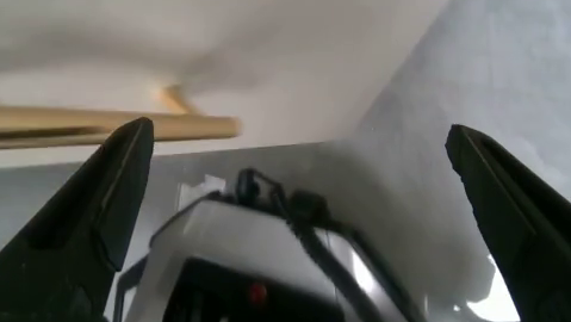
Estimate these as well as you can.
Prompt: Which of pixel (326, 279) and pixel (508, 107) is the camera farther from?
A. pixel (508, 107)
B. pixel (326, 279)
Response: A

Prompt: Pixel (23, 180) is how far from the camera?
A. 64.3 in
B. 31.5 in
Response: B

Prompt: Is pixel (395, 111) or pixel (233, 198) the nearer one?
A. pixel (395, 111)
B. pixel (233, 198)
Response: B

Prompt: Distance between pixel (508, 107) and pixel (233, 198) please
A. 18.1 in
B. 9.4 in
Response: A

